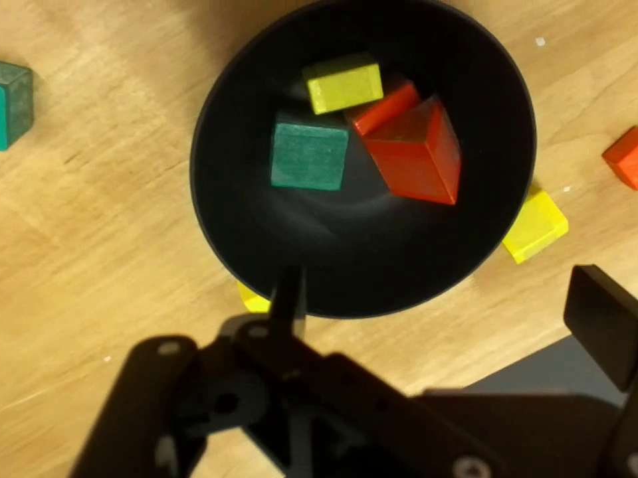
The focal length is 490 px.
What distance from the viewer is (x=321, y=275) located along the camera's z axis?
0.969 ft

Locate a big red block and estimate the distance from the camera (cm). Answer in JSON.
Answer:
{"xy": [415, 163], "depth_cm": 24.9}

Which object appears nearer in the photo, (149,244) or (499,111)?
(499,111)

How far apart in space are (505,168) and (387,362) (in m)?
0.21

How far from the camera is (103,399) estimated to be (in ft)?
1.27

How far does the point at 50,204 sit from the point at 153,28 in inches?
4.78

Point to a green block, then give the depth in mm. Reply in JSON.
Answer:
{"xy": [310, 159], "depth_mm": 267}

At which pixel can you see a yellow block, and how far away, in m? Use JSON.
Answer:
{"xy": [346, 87], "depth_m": 0.245}

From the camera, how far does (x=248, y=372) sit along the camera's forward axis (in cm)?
11.1

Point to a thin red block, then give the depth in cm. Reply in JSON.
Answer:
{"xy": [389, 109], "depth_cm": 25.6}

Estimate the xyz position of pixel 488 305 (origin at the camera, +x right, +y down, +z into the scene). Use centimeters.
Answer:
(13.7, 5.3, 38.3)

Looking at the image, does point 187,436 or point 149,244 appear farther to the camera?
point 149,244

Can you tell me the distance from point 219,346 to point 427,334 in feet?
0.99

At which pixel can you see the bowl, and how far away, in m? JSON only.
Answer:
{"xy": [365, 265], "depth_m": 0.302}

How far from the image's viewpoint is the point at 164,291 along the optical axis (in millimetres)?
341

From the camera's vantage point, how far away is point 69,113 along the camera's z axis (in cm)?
27.1

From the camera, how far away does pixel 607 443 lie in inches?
2.77

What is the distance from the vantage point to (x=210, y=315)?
0.36 m

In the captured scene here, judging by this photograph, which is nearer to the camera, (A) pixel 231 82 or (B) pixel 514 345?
(A) pixel 231 82

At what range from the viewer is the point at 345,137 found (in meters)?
0.26

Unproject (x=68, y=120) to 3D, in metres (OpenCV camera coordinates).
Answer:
(-0.134, -0.064, 0.273)

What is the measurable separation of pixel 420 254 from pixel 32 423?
328 millimetres
